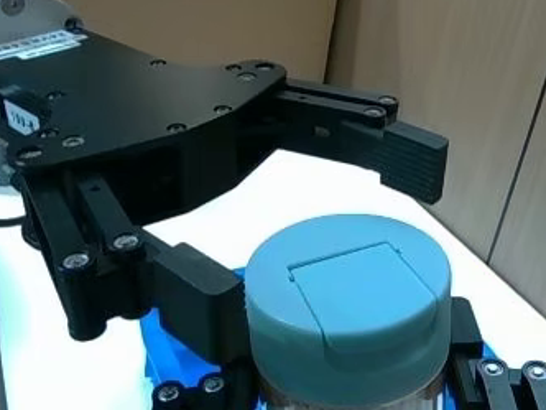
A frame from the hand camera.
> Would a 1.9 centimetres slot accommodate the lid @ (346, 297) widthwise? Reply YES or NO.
NO.
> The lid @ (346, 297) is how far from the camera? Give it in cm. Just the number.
13.2
